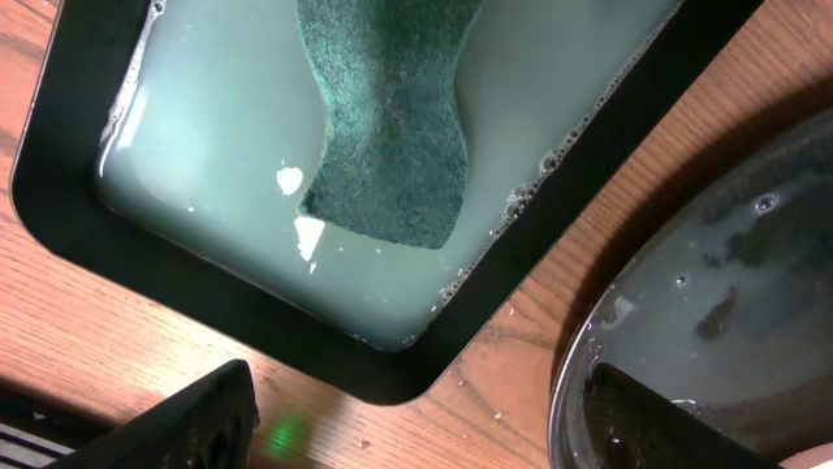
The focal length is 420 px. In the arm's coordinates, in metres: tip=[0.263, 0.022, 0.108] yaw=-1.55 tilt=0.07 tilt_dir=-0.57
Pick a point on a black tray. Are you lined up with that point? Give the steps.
Black tray: pixel (534, 237)
Going straight down, the gripper lands at: (409, 229)
Error right in the image ≈ 0.056 m
Error up in the image ≈ -0.005 m
Image right, in the arm's axes = (cos(yaw), sin(yaw)) = (cos(-1.55), sin(-1.55)) = (0.021, -1.000)
Image up, in the arm's axes = (-sin(yaw), cos(yaw)) = (1.000, 0.021)
Move = error right * image right + error up * image up = 0.056 * (0.021, -1.000) + (-0.005) * (1.000, 0.021) = (-0.004, -0.056) m
Target = tip + move = (0.263, 0.022) + (-0.004, -0.056) = (0.259, -0.034) m
Distance to move = sqrt((-0.004)^2 + (-0.056)^2) = 0.056 m
Lined up (within 0.02 m)? 0.056 >= 0.02, so no
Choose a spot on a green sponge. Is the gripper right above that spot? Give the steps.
Green sponge: pixel (389, 130)
Going straight down, the gripper lands at: (409, 229)
Error right in the image ≈ -0.007 m
Error up in the image ≈ 0.042 m
Image right, in the arm's axes = (cos(yaw), sin(yaw)) = (cos(-1.55), sin(-1.55)) = (0.021, -1.000)
Image up, in the arm's axes = (-sin(yaw), cos(yaw)) = (1.000, 0.021)
Move = error right * image right + error up * image up = -0.007 * (0.021, -1.000) + 0.042 * (1.000, 0.021) = (0.042, 0.008) m
Target = tip + move = (0.263, 0.022) + (0.042, 0.008) = (0.305, 0.030) m
Distance to move = sqrt(0.042^2 + 0.008^2) = 0.043 m
Lined up (within 0.02 m)? 0.043 >= 0.02, so no
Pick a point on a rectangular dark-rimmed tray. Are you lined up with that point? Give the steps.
Rectangular dark-rimmed tray: pixel (78, 248)
Going straight down, the gripper lands at: (409, 229)
Error right in the image ≈ -0.144 m
Error up in the image ≈ -0.009 m
Image right, in the arm's axes = (cos(yaw), sin(yaw)) = (cos(-1.55), sin(-1.55)) = (0.021, -1.000)
Image up, in the arm's axes = (-sin(yaw), cos(yaw)) = (1.000, 0.021)
Move = error right * image right + error up * image up = -0.144 * (0.021, -1.000) + (-0.009) * (1.000, 0.021) = (-0.012, 0.144) m
Target = tip + move = (0.263, 0.022) + (-0.012, 0.144) = (0.251, 0.166) m
Distance to move = sqrt((-0.012)^2 + 0.144^2) = 0.144 m
Lined up (within 0.02 m)? 0.144 >= 0.02, so no
